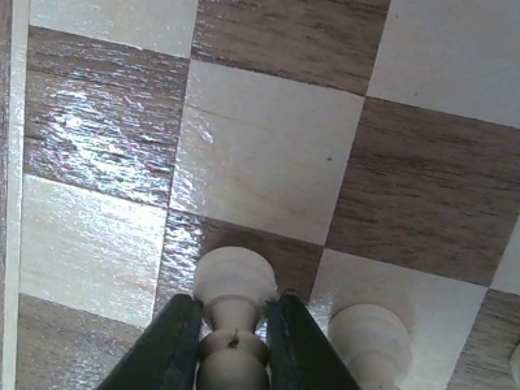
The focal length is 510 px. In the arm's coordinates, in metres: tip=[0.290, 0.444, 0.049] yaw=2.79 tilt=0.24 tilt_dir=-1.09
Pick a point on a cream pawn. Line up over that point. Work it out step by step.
Cream pawn: pixel (234, 377)
Where the gripper would land: (239, 322)
Gap right in the image: about 0.003 m
Gap up in the image: about 0.004 m
Image right, in the arm's axes = (cos(yaw), sin(yaw)) = (cos(2.79), sin(2.79)) = (-0.939, 0.344)
Image up, in the arm's axes = (-sin(yaw), cos(yaw)) = (-0.344, -0.939)
Move = gap right * image right + gap up * image up = 0.003 * (-0.939, 0.344) + 0.004 * (-0.344, -0.939) = (-0.004, -0.003) m
Target = tip + move = (0.290, 0.444) + (-0.004, -0.003) = (0.286, 0.441) m
Distance to move = sqrt((-0.004)^2 + (-0.003)^2) = 0.005 m
Lined up to begin with (within 0.02 m)? 0.005 < 0.02, so yes
